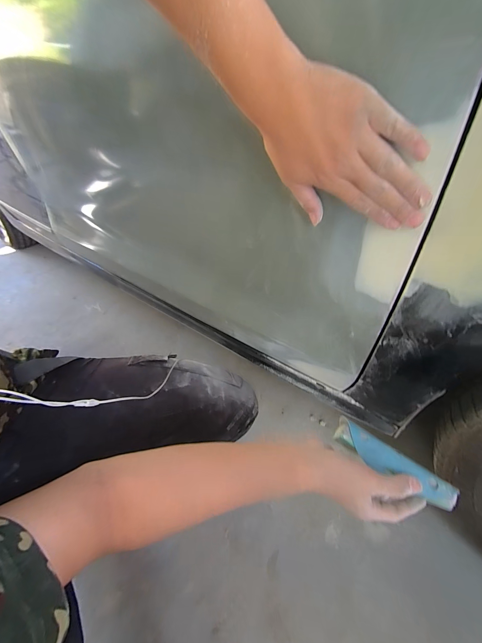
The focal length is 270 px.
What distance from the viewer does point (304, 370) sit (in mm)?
536

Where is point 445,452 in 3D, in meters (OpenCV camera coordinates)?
(0.325, 0.208, 0.435)

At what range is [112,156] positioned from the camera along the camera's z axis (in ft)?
3.637

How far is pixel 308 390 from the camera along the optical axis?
0.561 metres

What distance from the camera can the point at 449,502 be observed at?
0.313m

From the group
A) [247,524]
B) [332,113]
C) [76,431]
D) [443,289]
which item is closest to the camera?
[332,113]

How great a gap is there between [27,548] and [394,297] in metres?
0.412

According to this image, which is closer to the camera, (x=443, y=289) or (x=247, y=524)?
(x=443, y=289)

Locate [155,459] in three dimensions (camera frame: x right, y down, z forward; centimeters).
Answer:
(-10.0, 16.1, 32.0)

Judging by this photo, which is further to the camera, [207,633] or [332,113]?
[207,633]

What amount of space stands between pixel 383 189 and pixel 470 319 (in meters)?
0.158

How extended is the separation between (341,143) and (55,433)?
1.640 feet

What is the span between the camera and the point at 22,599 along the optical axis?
17.8cm

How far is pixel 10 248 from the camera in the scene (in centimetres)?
162.6

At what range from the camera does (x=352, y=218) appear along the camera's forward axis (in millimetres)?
300

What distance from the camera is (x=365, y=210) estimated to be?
27.8 centimetres

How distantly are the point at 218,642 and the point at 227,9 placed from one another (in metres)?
0.792

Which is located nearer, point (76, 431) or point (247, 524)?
point (76, 431)

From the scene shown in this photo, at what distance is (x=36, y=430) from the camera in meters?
0.380

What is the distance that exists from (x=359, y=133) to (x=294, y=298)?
238 millimetres

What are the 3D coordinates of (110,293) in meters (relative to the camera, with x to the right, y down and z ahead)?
(-0.590, -0.125, 1.236)

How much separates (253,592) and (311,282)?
21.78 inches

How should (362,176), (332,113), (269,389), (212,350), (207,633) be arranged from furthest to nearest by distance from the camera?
(212,350), (269,389), (207,633), (362,176), (332,113)
